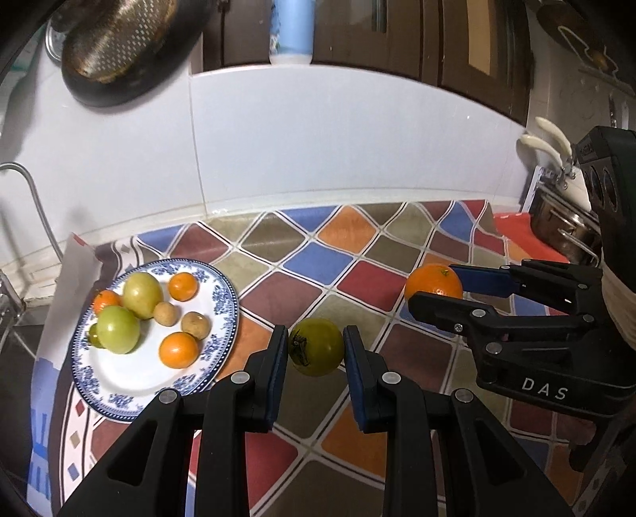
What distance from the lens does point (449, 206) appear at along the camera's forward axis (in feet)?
1.244

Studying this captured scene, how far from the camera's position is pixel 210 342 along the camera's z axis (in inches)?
7.98

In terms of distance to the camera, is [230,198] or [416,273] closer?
[416,273]

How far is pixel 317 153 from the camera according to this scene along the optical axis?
0.315 metres

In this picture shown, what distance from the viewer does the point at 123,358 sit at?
180mm

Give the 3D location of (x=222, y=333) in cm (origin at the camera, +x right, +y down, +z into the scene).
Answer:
(-8.5, 5.9, 20.9)

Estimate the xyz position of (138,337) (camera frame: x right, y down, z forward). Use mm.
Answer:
(-178, 67, 192)

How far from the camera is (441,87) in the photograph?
325 mm

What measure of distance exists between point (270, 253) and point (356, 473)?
0.899ft

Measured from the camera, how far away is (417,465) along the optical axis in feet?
0.133

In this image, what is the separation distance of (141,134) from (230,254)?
219mm

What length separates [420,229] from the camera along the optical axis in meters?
0.377

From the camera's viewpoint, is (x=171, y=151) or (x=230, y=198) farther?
(x=230, y=198)

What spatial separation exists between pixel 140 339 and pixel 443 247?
43.3 centimetres

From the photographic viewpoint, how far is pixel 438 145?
34.0 cm

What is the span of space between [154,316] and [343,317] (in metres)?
0.197

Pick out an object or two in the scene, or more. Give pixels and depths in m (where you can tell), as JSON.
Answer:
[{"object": "white paper", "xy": [76, 271]}, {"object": "steel pot", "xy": [565, 223]}, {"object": "blue-and-white plate", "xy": [119, 382], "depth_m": 0.159}, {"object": "green tomato", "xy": [317, 347], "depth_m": 0.107}, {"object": "strainer", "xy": [119, 48]}]

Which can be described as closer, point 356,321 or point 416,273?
point 416,273
